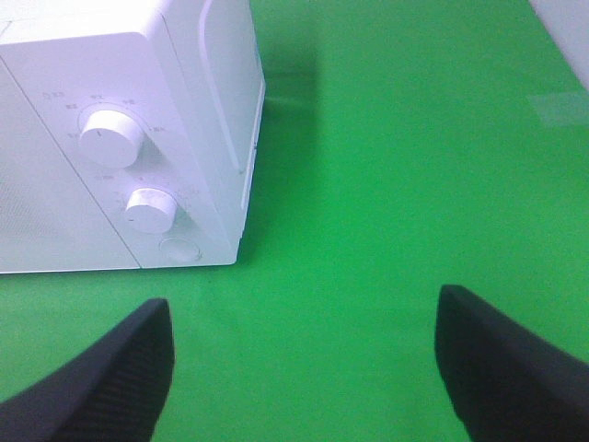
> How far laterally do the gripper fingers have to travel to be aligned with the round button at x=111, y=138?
Left: 11.1 centimetres.
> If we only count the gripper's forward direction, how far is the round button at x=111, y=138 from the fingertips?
18.7 centimetres.
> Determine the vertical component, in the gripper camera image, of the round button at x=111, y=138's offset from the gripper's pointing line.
Up: 0.7 centimetres.
